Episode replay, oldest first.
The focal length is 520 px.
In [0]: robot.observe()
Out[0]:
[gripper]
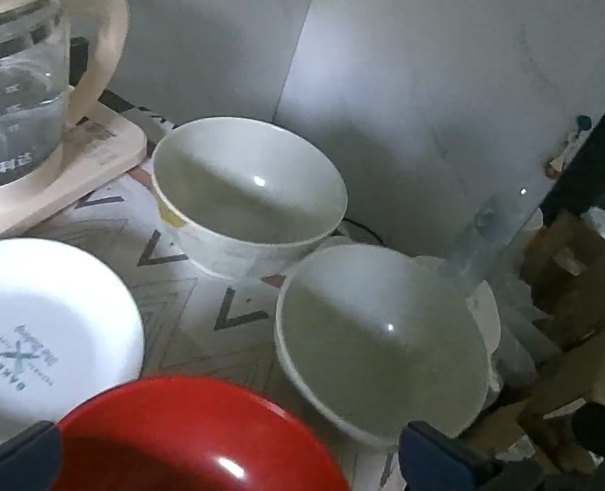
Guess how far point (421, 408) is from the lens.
about 13.7 inches

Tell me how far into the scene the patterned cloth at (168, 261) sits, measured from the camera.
about 16.0 inches

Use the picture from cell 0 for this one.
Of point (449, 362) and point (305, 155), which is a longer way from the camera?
point (305, 155)

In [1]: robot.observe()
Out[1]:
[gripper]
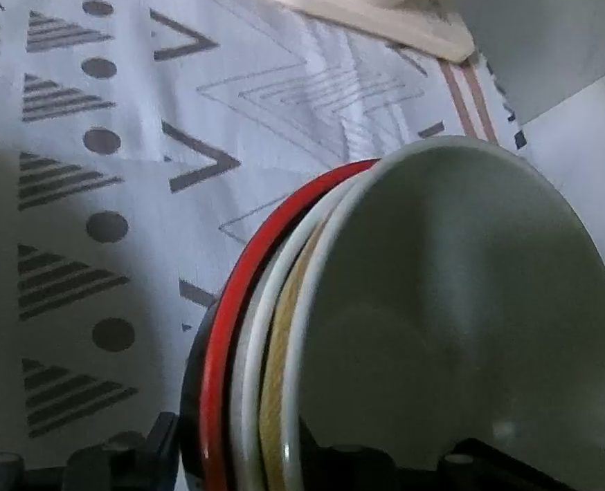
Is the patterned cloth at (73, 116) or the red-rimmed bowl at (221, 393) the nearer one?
the red-rimmed bowl

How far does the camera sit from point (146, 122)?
about 9.5 inches

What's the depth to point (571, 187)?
about 37.7 inches

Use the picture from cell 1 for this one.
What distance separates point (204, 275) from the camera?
about 9.0 inches

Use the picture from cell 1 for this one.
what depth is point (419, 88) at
about 15.2 inches

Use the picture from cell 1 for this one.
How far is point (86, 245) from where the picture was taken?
about 7.9 inches

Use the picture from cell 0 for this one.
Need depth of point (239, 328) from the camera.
about 15.0 inches

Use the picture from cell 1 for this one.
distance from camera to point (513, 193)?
about 6.3 inches

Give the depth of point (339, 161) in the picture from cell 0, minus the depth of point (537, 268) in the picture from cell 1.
37.9 inches

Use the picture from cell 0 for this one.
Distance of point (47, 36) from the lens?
about 12.1 inches

